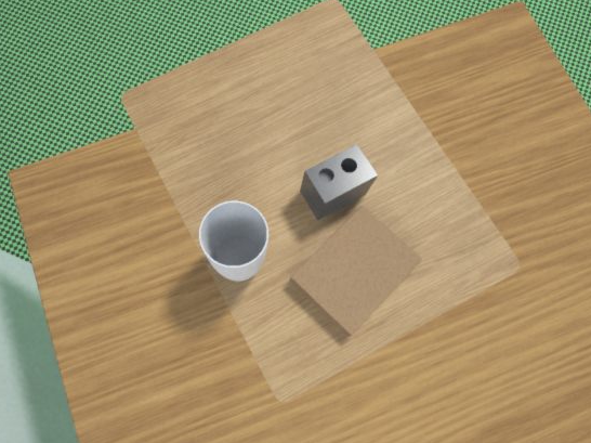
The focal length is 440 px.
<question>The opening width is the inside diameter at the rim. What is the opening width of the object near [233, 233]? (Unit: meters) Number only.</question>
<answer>0.064</answer>
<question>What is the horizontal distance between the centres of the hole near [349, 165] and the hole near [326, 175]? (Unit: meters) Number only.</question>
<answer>0.028</answer>
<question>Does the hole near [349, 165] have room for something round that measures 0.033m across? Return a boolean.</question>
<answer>false</answer>
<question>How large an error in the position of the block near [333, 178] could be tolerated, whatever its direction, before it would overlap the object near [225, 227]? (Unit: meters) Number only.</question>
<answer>0.074</answer>
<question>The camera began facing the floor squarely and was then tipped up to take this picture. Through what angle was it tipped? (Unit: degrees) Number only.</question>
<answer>19</answer>
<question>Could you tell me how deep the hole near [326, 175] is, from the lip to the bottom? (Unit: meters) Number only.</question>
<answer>0.008</answer>
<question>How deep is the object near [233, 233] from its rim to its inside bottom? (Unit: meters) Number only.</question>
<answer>0.100</answer>
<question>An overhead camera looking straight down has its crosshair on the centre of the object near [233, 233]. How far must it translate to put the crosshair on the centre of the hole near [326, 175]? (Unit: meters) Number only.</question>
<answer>0.127</answer>
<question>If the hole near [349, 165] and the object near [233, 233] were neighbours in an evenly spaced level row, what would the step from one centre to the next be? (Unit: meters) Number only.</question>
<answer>0.154</answer>
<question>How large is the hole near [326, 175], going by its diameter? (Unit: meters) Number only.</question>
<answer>0.017</answer>
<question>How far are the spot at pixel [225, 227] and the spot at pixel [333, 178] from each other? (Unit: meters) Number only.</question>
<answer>0.132</answer>
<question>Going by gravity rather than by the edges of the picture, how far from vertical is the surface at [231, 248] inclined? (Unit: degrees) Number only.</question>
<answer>90</answer>
